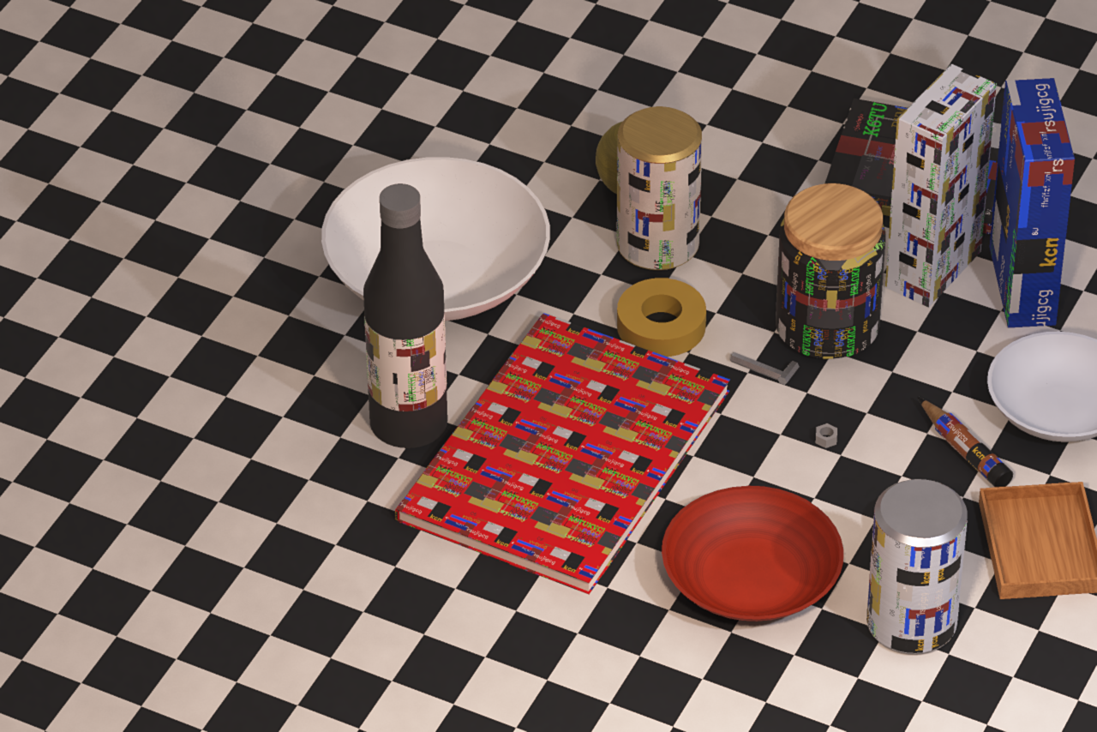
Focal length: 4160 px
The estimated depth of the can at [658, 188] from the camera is 324 cm.
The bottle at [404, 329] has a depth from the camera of 308 cm.
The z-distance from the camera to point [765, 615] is 301 cm.
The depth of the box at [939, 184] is 318 cm.
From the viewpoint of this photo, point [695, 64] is 349 cm away.
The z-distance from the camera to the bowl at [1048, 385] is 321 cm.
